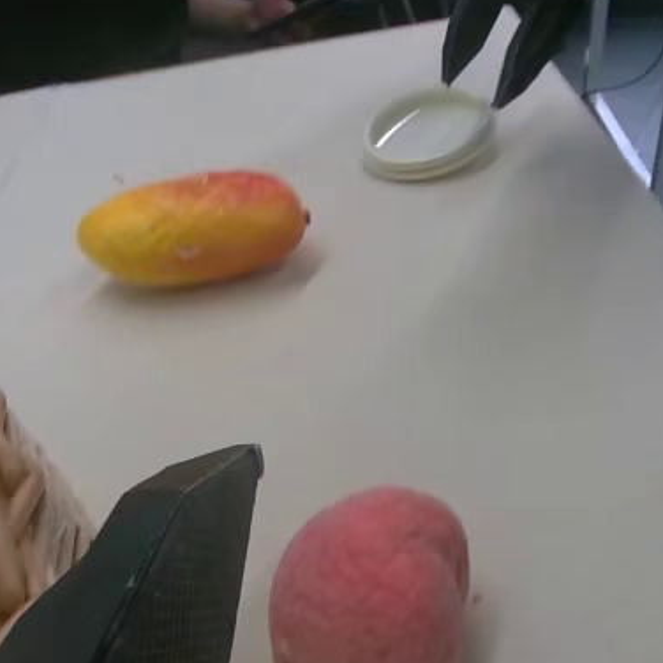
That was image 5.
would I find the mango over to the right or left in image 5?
left
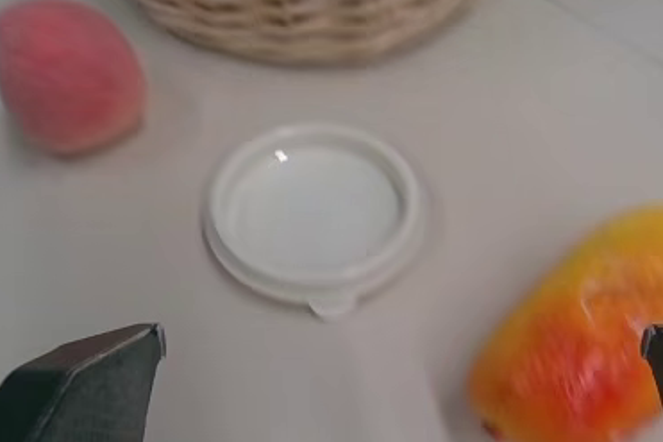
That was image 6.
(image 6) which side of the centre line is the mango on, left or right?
right
